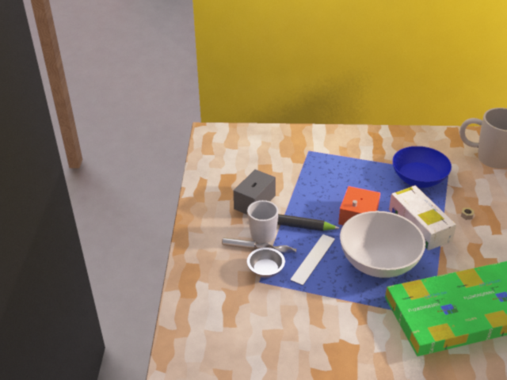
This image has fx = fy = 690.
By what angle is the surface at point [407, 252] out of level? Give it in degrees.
44

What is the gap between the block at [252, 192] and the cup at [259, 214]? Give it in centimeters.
2.1

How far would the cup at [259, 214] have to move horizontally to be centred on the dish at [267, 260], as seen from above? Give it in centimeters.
7.8

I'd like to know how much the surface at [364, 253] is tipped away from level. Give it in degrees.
3

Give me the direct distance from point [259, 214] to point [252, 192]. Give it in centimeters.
4.4

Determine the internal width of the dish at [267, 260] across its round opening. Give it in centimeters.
5.1

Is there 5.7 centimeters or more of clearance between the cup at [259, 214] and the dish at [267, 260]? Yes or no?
No.

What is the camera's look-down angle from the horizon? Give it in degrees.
40

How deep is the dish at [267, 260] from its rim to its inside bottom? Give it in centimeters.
1.5

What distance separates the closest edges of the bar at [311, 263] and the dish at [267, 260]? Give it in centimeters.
2.0

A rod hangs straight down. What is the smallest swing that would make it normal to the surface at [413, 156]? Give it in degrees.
54

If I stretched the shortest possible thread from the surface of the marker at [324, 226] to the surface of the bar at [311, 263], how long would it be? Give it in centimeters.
0.6

